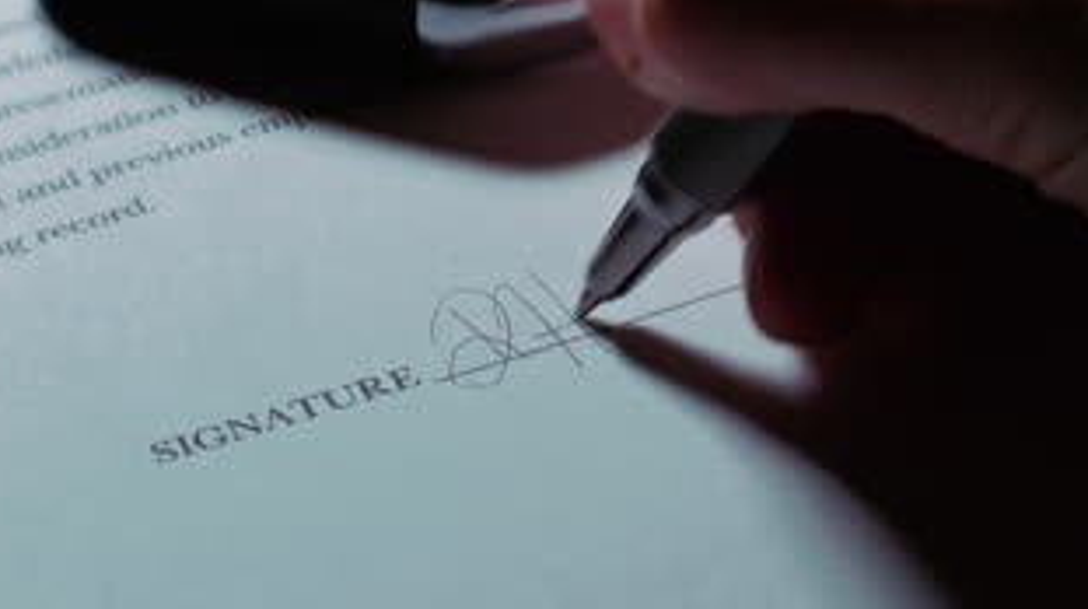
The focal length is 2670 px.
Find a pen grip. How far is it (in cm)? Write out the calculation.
Location: (715, 155)
Endpoints: (652, 169), (788, 134)
Span in the image = √((788 - 652)² + (169 - 134)²) = 140 px
Physical span ≈ 1.3 cm
Depth = focal length · physical span / span in the image = 2670 · 1.3 / 140 = 24.8 cm
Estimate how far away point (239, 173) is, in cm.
27.8
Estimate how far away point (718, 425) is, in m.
0.252
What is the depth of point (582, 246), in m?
0.270
